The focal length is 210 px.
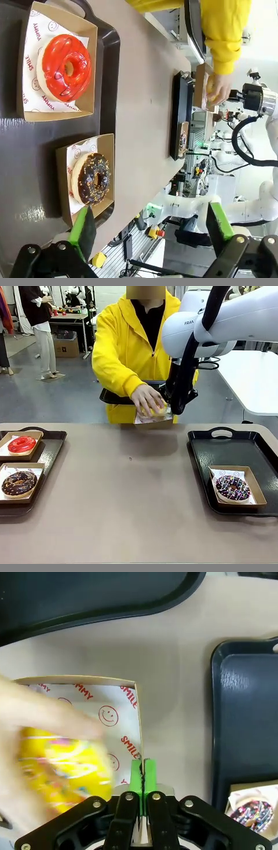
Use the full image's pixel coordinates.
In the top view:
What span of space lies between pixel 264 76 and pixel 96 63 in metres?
4.83

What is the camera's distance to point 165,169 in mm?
840

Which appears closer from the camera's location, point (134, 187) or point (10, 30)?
point (10, 30)

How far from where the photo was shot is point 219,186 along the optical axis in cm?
240.6

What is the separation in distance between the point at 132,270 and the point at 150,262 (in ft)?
0.88

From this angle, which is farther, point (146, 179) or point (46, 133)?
point (146, 179)

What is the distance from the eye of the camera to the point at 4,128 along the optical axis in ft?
0.72

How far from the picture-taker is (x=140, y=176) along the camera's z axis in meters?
0.62

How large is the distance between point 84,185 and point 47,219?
83 mm

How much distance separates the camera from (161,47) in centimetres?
66.5

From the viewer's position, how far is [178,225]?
3.64m

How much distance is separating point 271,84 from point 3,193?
5188mm

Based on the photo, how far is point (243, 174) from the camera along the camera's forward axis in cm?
395.2

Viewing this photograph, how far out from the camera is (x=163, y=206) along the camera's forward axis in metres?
1.08

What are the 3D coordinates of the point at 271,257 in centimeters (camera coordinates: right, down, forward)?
(6.6, 6.0, 7.8)

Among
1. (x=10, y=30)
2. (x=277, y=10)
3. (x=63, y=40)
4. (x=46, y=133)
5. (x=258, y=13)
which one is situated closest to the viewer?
(x=10, y=30)

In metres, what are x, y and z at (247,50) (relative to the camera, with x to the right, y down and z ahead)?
(2.346, -1.966, 3.869)
